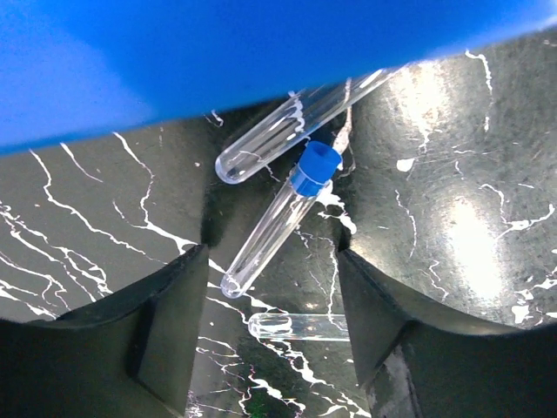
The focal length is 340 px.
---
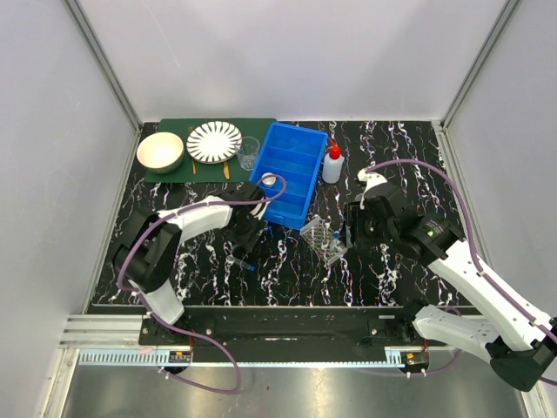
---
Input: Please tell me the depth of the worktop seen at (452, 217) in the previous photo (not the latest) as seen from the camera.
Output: 13.5 centimeters
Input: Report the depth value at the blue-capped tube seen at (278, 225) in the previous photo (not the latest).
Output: 14.2 centimeters
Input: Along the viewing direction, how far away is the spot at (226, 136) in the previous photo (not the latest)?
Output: 12.0 centimeters
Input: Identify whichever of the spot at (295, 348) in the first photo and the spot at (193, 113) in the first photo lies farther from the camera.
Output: The spot at (295, 348) in the first photo
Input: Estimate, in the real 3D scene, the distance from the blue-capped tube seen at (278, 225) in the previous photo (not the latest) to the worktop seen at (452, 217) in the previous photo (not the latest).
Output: 7.0 centimeters
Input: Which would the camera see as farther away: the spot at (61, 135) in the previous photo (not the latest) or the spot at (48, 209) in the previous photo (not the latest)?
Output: The spot at (48, 209) in the previous photo (not the latest)
